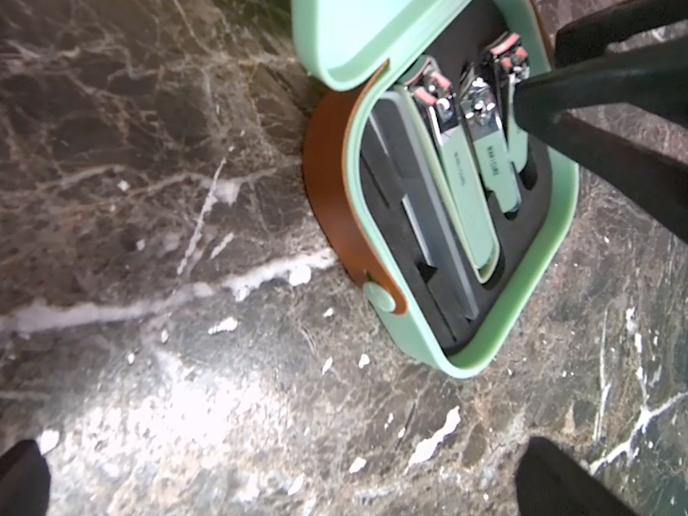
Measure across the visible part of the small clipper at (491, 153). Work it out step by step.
Actual size ~ 5.3 cm
Edge pixels: (469, 66), (506, 213)
Apparent size = sqrt((506 - 469)**2 + (213 - 66)**2) = 152 px
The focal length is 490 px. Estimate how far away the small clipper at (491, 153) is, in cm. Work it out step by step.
Distance from the camera = focal length * actual size / apparent size = 490 * 5.3 / 152 = 17.1 cm
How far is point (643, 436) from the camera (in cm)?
31.1
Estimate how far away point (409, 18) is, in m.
0.135
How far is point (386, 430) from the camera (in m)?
0.173
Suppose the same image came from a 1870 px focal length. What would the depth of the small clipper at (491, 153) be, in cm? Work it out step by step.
Distance from the camera = focal length * actual size / apparent size = 1870 * 5.3 / 152 = 65.2 cm
